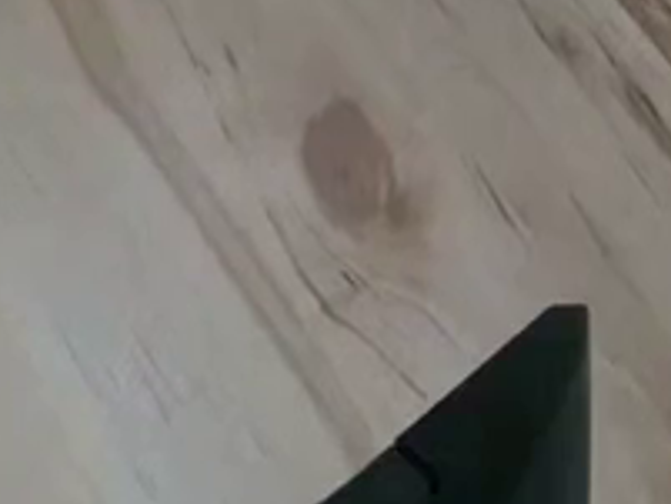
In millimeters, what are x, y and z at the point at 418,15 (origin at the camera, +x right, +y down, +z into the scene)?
(17, -49, 225)

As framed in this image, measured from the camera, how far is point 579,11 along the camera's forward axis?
219mm

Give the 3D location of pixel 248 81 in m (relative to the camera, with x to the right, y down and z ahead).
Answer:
(-0.016, -0.034, 0.226)

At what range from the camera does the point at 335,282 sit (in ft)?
0.686

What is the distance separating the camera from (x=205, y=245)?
0.216 meters

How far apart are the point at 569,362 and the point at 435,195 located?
0.123 meters

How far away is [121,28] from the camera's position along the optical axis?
235mm

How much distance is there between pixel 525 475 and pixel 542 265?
136 mm

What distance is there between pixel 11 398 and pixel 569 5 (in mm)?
129

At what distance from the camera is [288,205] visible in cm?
21.6

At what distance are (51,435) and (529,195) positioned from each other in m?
0.094

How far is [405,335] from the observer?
0.667 ft

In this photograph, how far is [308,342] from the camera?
0.676 feet

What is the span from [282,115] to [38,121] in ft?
0.155

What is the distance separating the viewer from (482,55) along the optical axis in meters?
0.219

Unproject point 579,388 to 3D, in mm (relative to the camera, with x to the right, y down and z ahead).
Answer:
(20, 11, 88)

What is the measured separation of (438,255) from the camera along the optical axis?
207 mm
